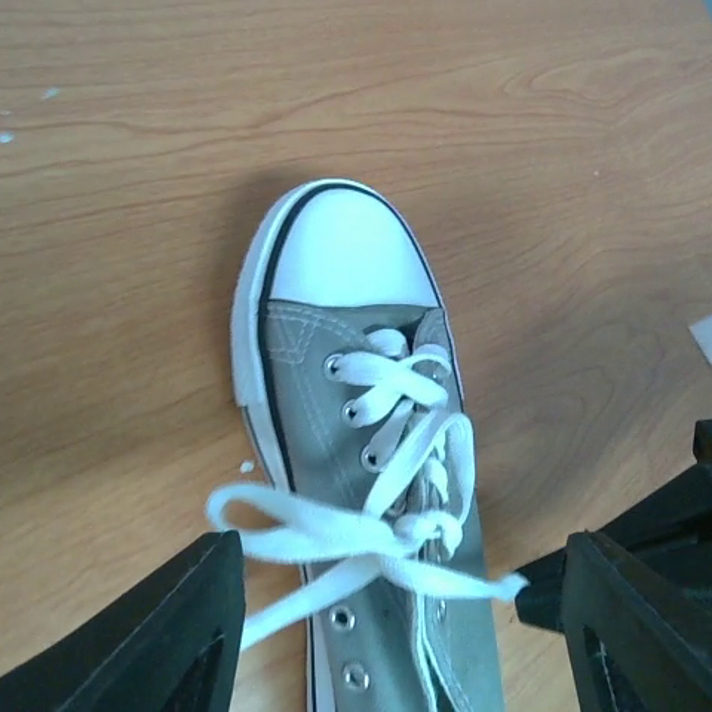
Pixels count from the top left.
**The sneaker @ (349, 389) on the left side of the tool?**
yes

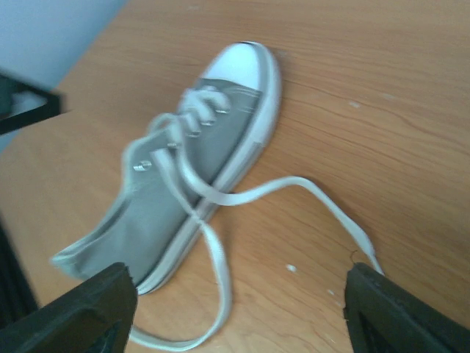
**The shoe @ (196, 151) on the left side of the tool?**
yes

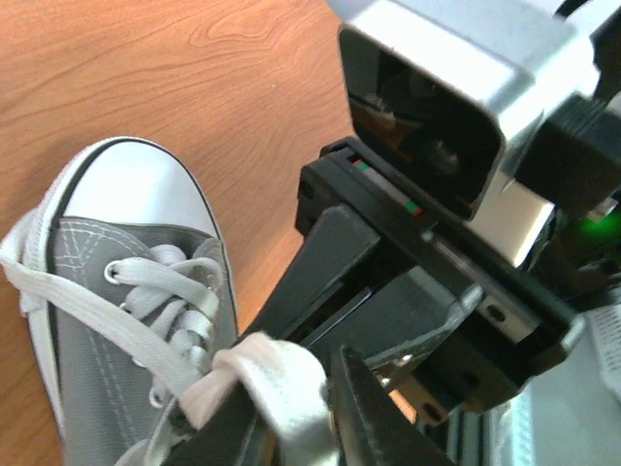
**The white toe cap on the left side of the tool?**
yes

